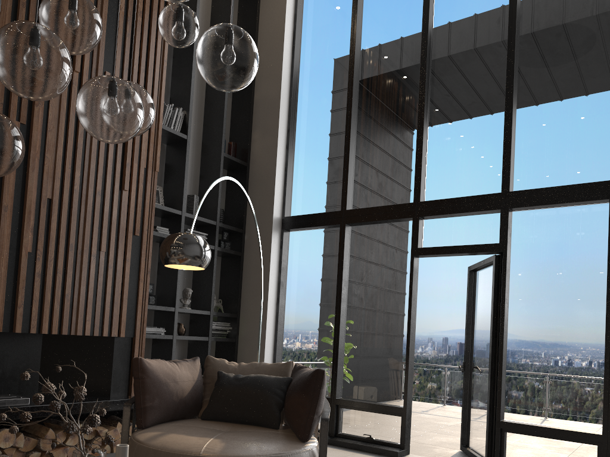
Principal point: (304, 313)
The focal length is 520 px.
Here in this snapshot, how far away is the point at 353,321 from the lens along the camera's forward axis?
565 cm

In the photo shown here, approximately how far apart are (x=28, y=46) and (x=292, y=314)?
15.3 ft

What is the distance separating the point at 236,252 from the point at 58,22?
4198 millimetres

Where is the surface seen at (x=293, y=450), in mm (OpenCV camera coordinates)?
(-74, 879, 3330)

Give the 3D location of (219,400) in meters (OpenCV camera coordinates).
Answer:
(-0.66, 0.67, 4.02)

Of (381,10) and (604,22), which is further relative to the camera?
(381,10)

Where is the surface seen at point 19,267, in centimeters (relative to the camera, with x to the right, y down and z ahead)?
(-219, -35, 401)

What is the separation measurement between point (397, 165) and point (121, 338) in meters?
3.28

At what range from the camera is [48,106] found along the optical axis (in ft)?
13.7

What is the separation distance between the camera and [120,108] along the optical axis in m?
1.85

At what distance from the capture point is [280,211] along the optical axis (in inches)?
243

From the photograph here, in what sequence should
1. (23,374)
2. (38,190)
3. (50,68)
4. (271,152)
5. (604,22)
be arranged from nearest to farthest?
(50,68) < (23,374) < (38,190) < (604,22) < (271,152)

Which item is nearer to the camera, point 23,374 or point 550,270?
point 23,374

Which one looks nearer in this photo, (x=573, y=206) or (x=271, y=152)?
(x=573, y=206)

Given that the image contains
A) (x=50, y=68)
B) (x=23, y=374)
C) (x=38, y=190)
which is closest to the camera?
(x=50, y=68)

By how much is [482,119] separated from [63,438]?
4684 millimetres

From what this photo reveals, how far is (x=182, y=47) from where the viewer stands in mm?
2190

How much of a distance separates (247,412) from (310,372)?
24.4 inches

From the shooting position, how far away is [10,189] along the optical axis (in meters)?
3.95

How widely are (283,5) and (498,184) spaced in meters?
3.51

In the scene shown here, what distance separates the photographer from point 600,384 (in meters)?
4.26

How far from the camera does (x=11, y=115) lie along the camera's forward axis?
3.92 meters

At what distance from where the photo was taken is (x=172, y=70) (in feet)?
19.0
